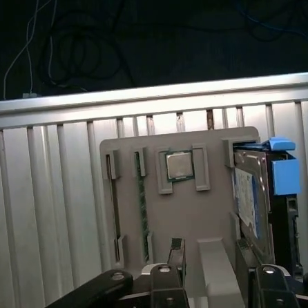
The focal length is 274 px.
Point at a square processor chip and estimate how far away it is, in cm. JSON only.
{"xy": [177, 165], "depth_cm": 34.6}
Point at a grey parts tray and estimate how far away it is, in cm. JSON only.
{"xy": [191, 215], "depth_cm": 35.5}
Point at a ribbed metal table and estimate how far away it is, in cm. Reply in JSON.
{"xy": [39, 205], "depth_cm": 36.1}
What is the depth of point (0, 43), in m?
1.18
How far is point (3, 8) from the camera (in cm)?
118.0
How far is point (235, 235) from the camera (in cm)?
32.6
